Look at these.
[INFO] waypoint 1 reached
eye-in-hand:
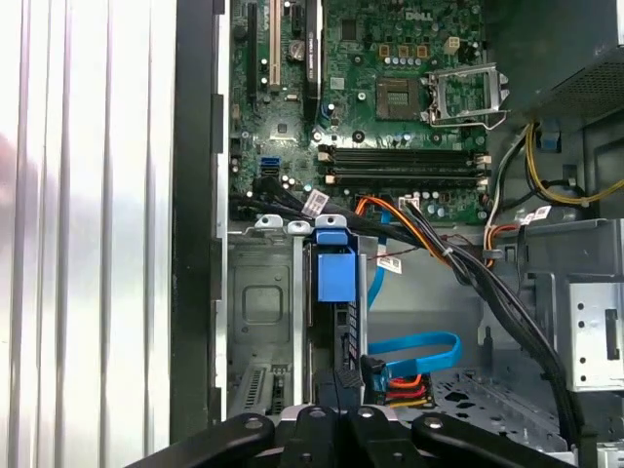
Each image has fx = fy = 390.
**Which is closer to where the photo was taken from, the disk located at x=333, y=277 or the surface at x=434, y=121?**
the disk located at x=333, y=277

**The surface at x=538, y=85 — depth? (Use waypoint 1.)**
roughly 30.5 centimeters

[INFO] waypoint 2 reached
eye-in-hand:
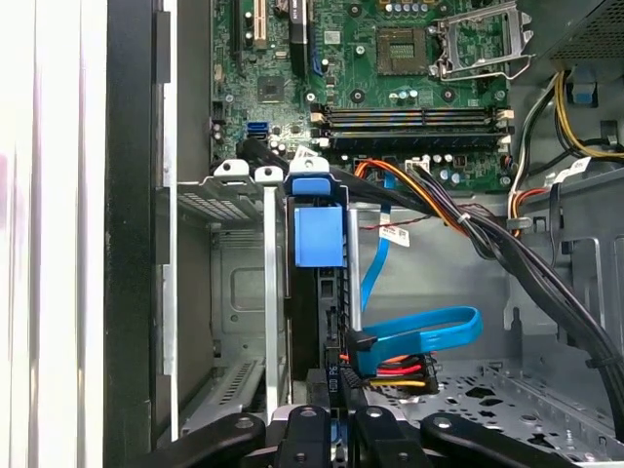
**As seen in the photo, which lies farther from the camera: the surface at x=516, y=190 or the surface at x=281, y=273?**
the surface at x=516, y=190

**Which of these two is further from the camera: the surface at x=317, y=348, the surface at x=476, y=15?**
the surface at x=476, y=15

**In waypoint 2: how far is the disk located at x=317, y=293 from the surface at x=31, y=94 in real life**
roughly 33.3 centimeters

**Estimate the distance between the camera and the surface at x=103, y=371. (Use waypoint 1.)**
roughly 35.4 centimeters

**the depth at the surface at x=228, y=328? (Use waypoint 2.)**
roughly 31.8 centimeters

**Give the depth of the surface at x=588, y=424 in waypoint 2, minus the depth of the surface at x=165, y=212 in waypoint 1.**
-16.7 centimeters

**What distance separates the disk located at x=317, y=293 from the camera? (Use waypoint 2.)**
roughly 17.2 centimeters

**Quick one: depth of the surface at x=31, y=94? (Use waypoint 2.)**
roughly 33.5 centimeters

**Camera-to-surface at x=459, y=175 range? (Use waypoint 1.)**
roughly 35.8 centimeters

